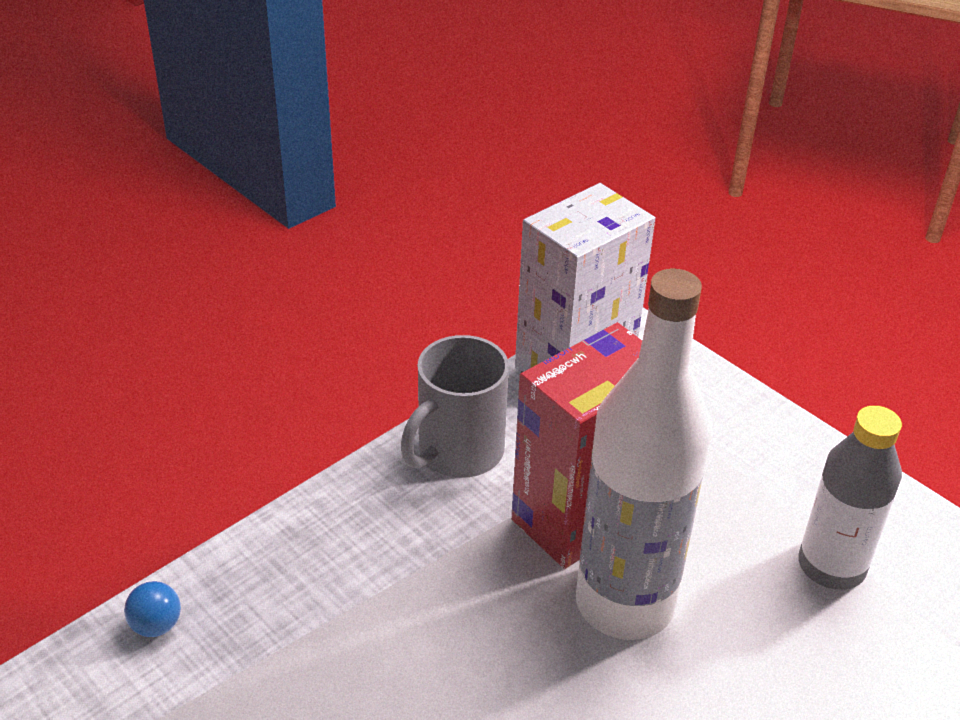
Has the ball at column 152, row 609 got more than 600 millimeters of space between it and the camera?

Yep

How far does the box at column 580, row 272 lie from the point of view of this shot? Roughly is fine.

1003 millimeters

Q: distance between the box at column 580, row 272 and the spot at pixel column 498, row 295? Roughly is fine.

1185 millimeters

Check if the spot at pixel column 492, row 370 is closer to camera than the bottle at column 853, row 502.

Nope

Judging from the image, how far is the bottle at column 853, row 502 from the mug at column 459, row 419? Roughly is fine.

305 millimeters

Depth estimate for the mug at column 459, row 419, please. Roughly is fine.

987 millimeters

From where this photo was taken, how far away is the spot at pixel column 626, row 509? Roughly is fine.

821 millimeters

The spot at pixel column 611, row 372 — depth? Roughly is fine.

892 millimeters

